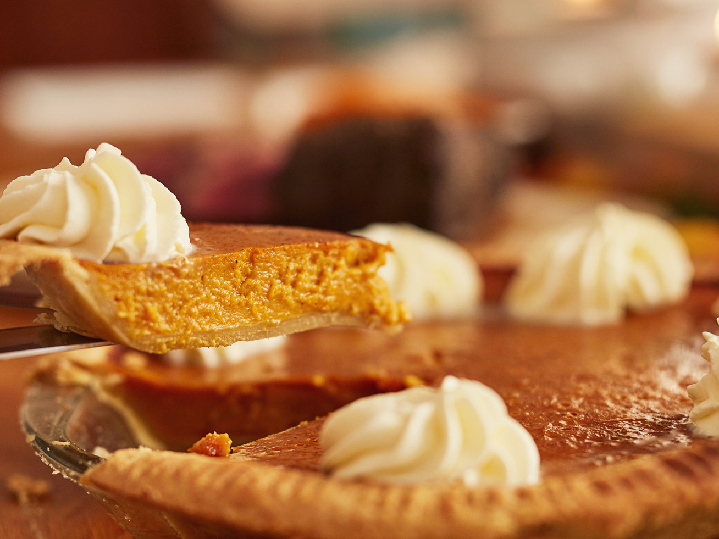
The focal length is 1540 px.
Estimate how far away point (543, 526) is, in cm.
33.7
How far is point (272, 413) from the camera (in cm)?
48.4
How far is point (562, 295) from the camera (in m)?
0.535
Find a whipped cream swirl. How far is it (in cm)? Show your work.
Location: (430, 437)
Opposite edges: (322, 434), (535, 444)
Size in pixels = sqrt((535 - 322)^2 + (444 - 434)^2) = 213 px
Actual size: about 5.0 cm
Distance = focal length * actual size / size in pixels = 1540 * 5.0 / 213 = 36.2 cm
